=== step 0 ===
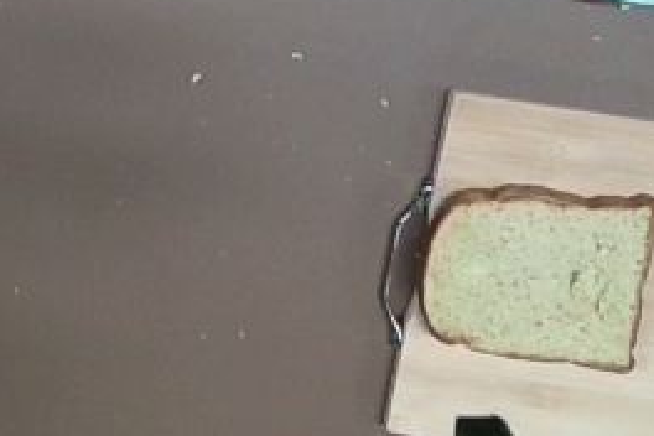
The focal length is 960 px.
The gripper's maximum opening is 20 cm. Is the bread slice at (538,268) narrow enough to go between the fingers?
Yes.
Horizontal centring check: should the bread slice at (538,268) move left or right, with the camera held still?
left
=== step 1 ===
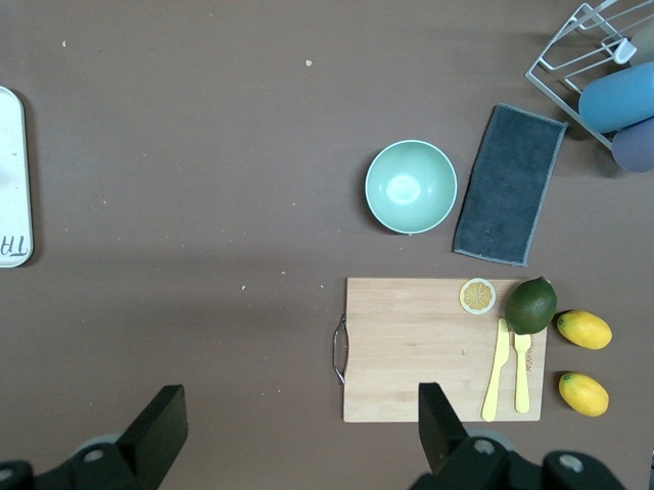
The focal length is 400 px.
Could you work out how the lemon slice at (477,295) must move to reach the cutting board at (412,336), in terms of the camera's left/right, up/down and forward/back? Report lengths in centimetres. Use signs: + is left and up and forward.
(+10.3, -6.5, +0.3)
